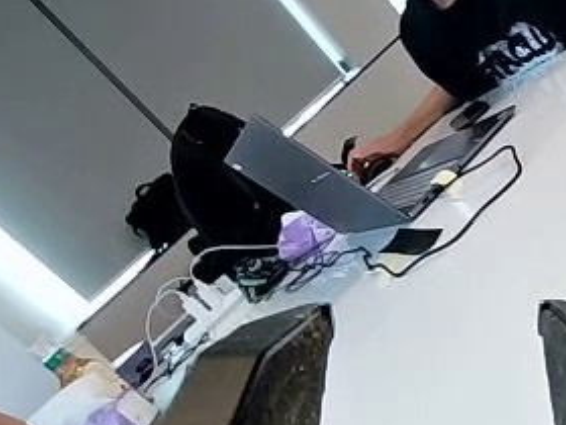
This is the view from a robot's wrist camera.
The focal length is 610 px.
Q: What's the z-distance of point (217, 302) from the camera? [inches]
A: 53.0 inches, roughly.
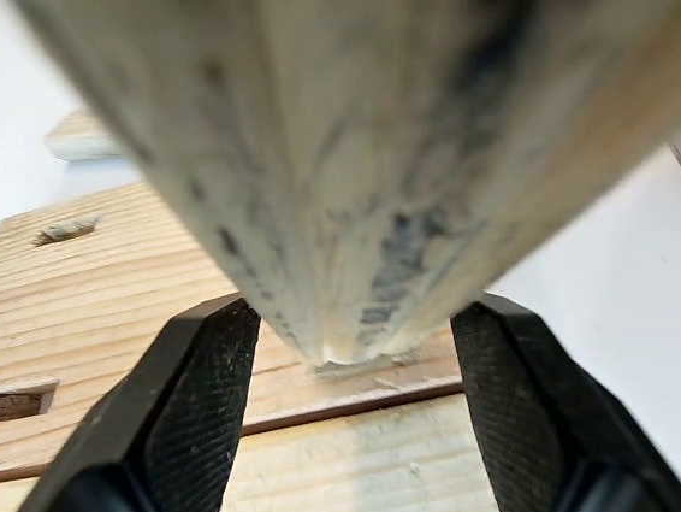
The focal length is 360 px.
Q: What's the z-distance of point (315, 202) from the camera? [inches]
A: 1.9 inches, roughly.
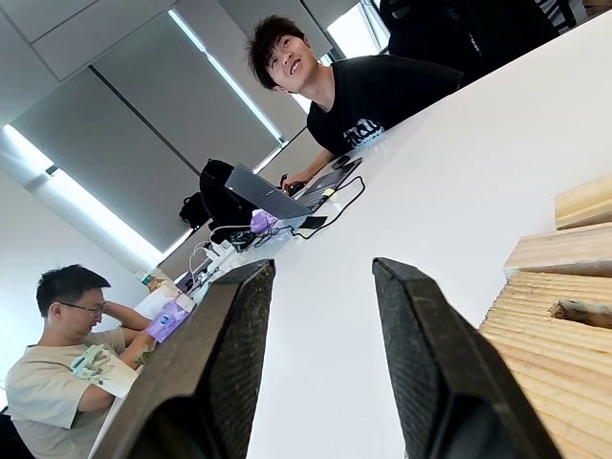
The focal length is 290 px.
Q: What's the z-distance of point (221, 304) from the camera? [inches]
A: 2.6 inches, roughly.
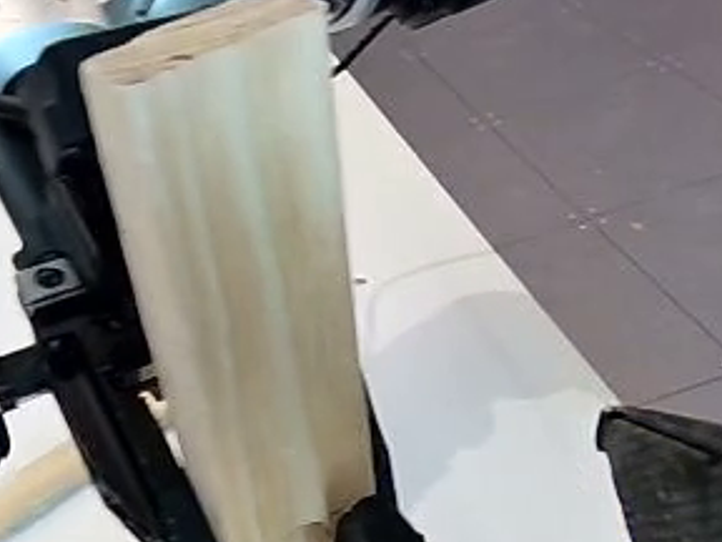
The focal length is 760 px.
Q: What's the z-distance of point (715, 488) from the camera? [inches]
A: 3.0 inches, roughly.
